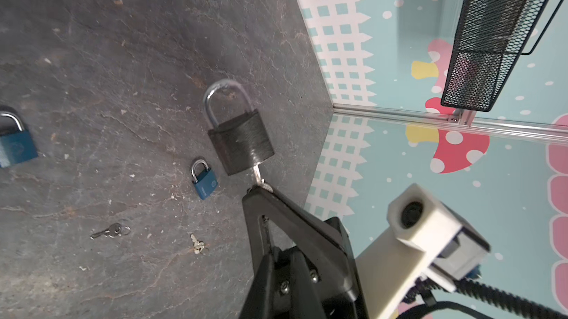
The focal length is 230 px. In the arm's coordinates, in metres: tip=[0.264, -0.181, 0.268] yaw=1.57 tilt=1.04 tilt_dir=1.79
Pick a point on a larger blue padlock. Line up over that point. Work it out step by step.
Larger blue padlock: at (11, 146)
Going straight down, the gripper lands at: (41, 152)
Error right in the image ~ -0.019 m
Error up in the image ~ 0.013 m
Image right, in the arm's axes = (cos(yaw), sin(yaw)) = (cos(1.57), sin(1.57)) = (0.001, 1.000)
Image up, in the arm's axes = (-sin(yaw), cos(yaw)) = (-1.000, 0.001)
Move = error right * image right + error up * image up = -0.019 * (0.001, 1.000) + 0.013 * (-1.000, 0.001) = (-0.013, -0.019) m
New position = tip + move = (0.264, -0.181) + (-0.013, -0.019) = (0.251, -0.200) m
Length of the move = sqrt((-0.013)**2 + (-0.019)**2) = 0.023 m
Lined up to begin with (within 0.02 m)? 0.023 >= 0.02, so no
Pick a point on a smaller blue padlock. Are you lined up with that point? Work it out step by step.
Smaller blue padlock: at (203, 178)
Going straight down, the gripper lands at: (41, 152)
Error right in the image ~ 0.171 m
Error up in the image ~ -0.091 m
Image right, in the arm's axes = (cos(yaw), sin(yaw)) = (cos(1.57), sin(1.57)) = (0.001, 1.000)
Image up, in the arm's axes = (-sin(yaw), cos(yaw)) = (-1.000, 0.001)
Move = error right * image right + error up * image up = 0.171 * (0.001, 1.000) + (-0.091) * (-1.000, 0.001) = (0.091, 0.171) m
New position = tip + move = (0.264, -0.181) + (0.091, 0.171) = (0.355, -0.010) m
Length of the move = sqrt(0.091**2 + 0.171**2) = 0.194 m
Lined up (within 0.02 m)? 0.194 >= 0.02, so no
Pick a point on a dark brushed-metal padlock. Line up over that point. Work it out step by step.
Dark brushed-metal padlock: at (241, 141)
Going straight down, the gripper lands at: (41, 152)
Error right in the image ~ 0.032 m
Error up in the image ~ 0.036 m
Image right, in the arm's axes = (cos(yaw), sin(yaw)) = (cos(1.57), sin(1.57)) = (0.001, 1.000)
Image up, in the arm's axes = (-sin(yaw), cos(yaw)) = (-1.000, 0.001)
Move = error right * image right + error up * image up = 0.032 * (0.001, 1.000) + 0.036 * (-1.000, 0.001) = (-0.036, 0.032) m
New position = tip + move = (0.264, -0.181) + (-0.036, 0.032) = (0.228, -0.149) m
Length of the move = sqrt((-0.036)**2 + 0.032**2) = 0.048 m
Lined up to begin with (within 0.02 m)? 0.048 >= 0.02, so no
